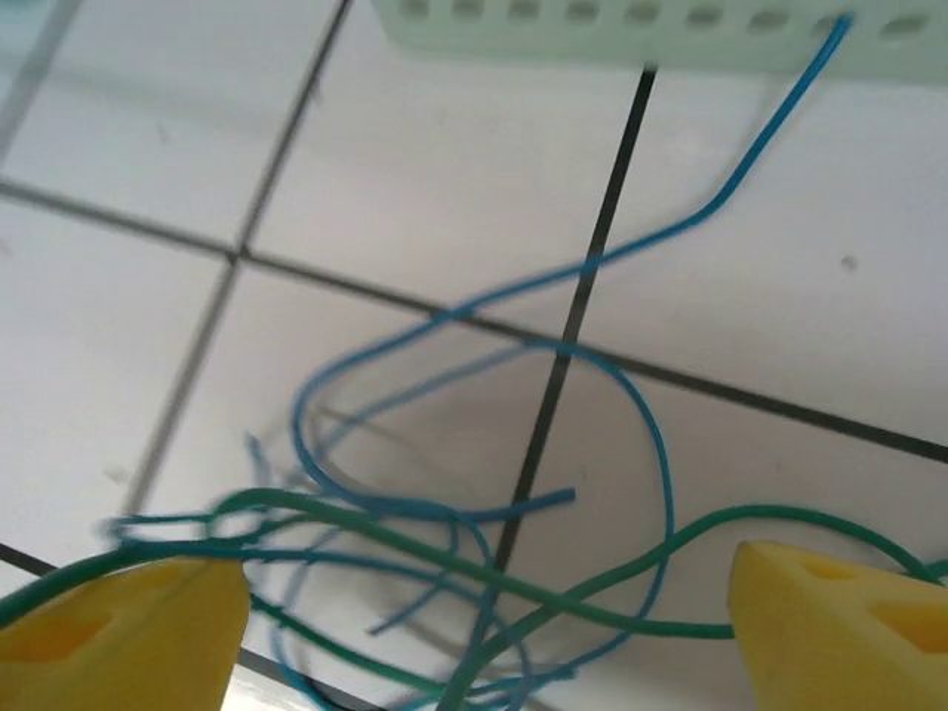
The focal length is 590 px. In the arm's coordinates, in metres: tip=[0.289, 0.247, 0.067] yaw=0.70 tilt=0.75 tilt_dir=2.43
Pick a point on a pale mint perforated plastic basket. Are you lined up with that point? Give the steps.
Pale mint perforated plastic basket: pixel (896, 40)
Where the gripper would land if it went straight down: (517, 559)
Offset right in the image ≈ 0.098 m
Offset up in the image ≈ 0.118 m
Image right, in the arm's axes = (cos(yaw), sin(yaw)) = (cos(0.70), sin(0.70)) = (0.765, 0.644)
Image up, in the arm's axes = (-sin(yaw), cos(yaw)) = (-0.644, 0.765)
Move = offset right × image right + offset up × image up = 0.098 × (0.765, 0.644) + 0.118 × (-0.644, 0.765) = (-0.001, 0.153) m
Target = tip + move = (0.289, 0.247) + (-0.001, 0.153) = (0.288, 0.400) m
Distance to move = √((-0.001)² + 0.153²) = 0.153 m
Lined up (within 0.02 m)? 0.153 ≥ 0.02, so no
